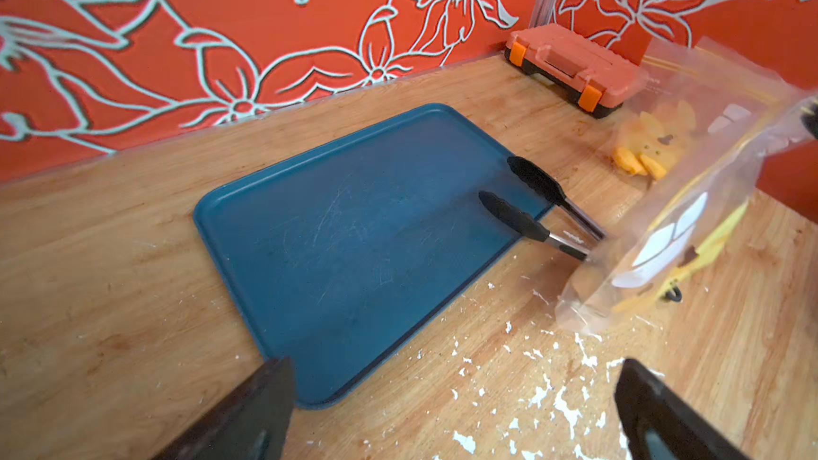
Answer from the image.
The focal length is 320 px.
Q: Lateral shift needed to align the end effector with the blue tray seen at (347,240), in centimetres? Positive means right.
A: -12.1
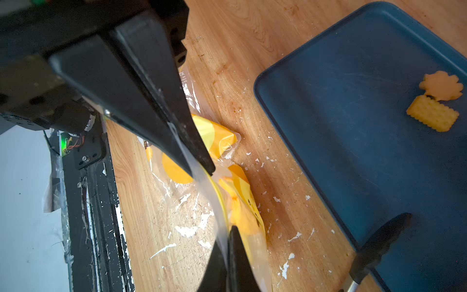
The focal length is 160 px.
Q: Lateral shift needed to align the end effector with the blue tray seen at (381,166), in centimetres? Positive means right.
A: 21.6
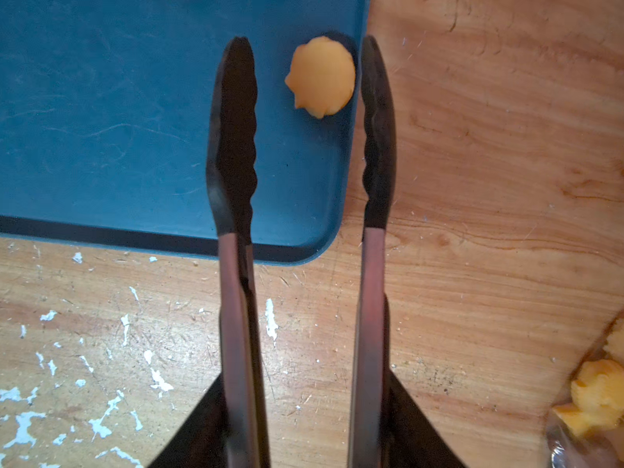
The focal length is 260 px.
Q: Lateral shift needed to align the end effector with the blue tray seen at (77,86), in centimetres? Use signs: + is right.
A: -14.8
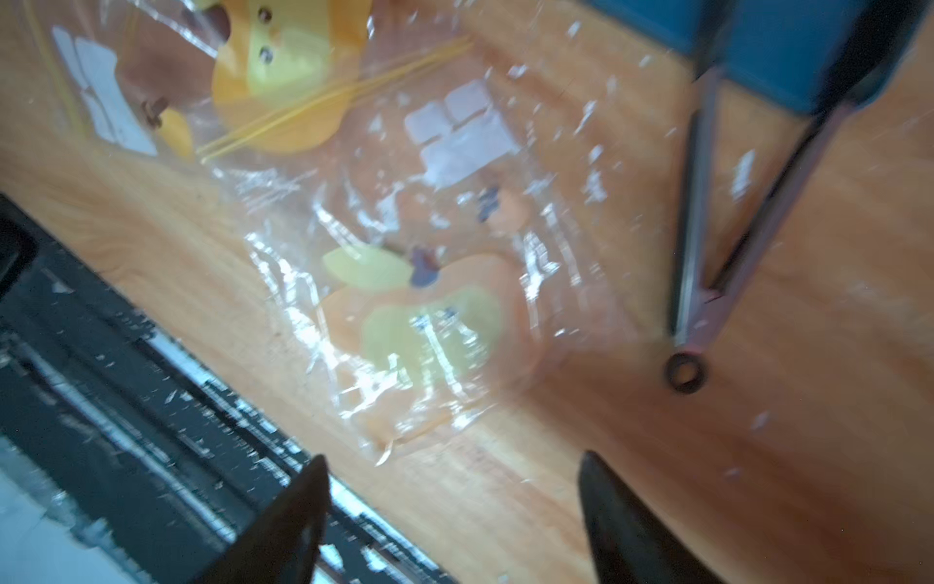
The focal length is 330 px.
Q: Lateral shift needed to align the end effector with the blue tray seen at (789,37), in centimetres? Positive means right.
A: 20.9
